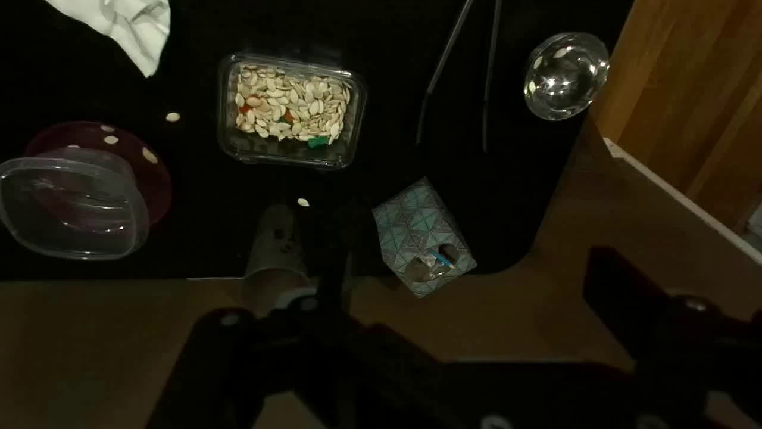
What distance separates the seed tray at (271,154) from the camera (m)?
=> 0.615 m
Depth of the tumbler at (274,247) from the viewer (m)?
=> 0.610 m
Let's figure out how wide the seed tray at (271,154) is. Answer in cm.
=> 18.7 cm
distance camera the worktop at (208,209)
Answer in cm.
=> 70.2 cm
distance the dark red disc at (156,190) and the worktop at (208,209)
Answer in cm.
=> 8.0 cm
